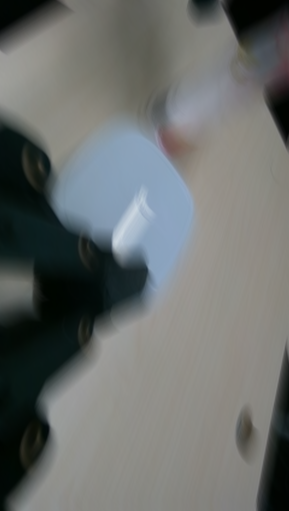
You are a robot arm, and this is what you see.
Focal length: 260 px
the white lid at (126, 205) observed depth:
103 mm
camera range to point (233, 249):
393 mm
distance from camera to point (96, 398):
232 mm
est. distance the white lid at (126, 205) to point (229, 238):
315 mm
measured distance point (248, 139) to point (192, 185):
197 mm
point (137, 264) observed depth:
98 mm
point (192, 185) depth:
341 mm
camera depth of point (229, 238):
389 mm
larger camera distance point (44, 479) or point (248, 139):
point (248, 139)
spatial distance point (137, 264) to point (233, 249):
325 mm
